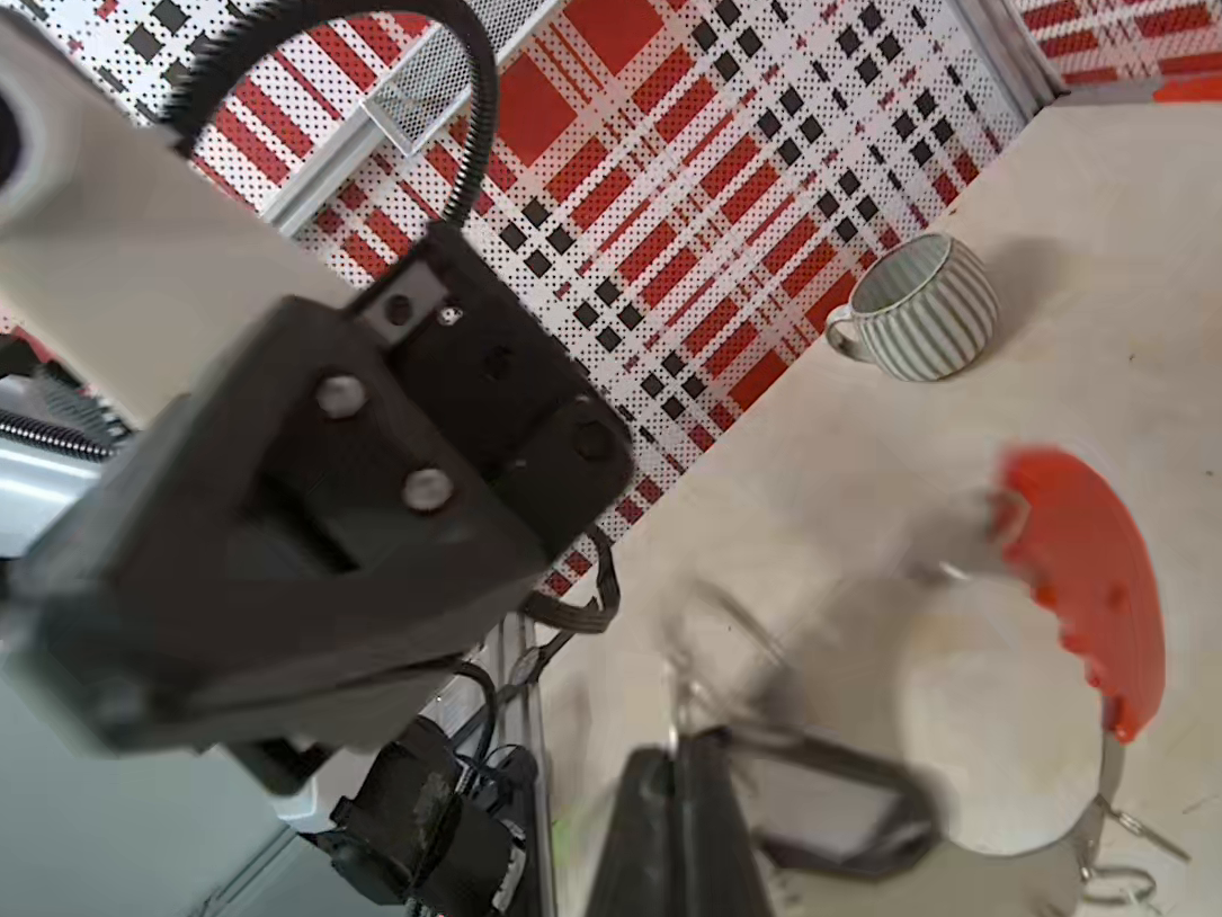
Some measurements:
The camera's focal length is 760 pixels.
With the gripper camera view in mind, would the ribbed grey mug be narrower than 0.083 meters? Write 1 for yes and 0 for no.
0
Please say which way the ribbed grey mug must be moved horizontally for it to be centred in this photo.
Left.
